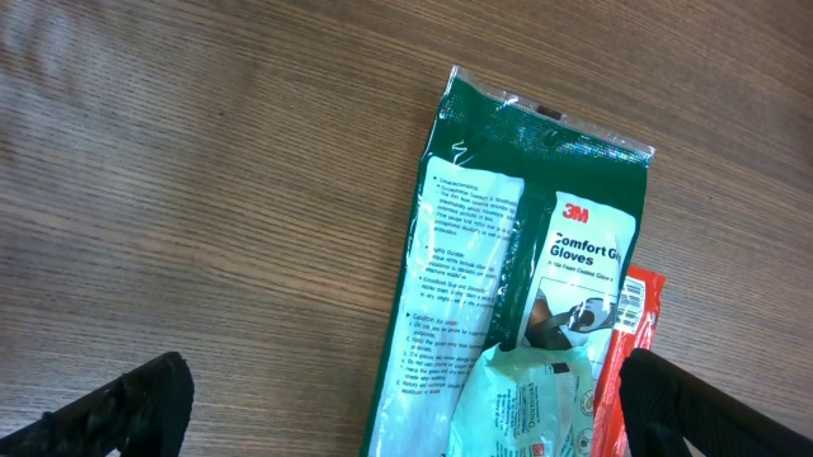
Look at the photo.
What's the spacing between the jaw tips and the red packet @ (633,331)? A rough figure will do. 20 centimeters, roughly.
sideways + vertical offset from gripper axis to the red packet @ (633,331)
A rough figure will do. Shift 13 centimeters to the right and 9 centimeters down.
